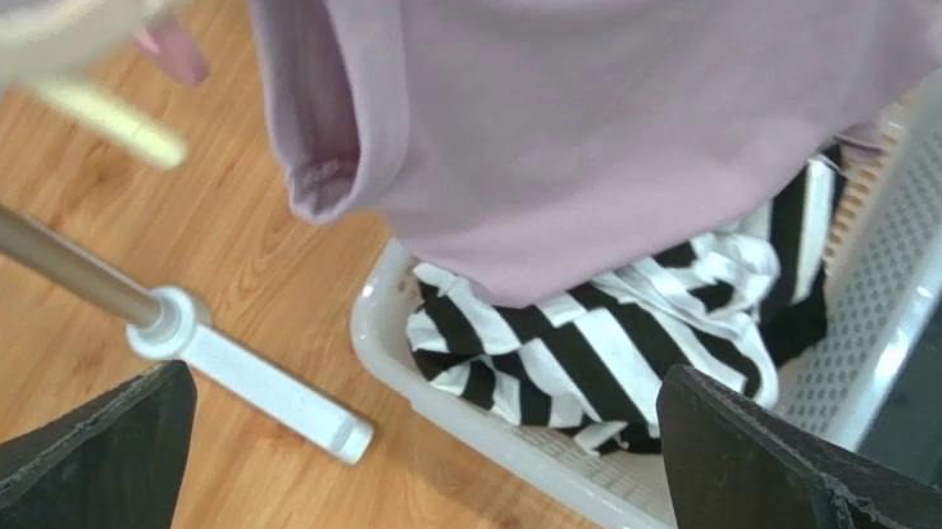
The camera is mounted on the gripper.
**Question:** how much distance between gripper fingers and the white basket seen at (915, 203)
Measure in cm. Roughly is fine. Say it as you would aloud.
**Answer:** Forty-three centimetres

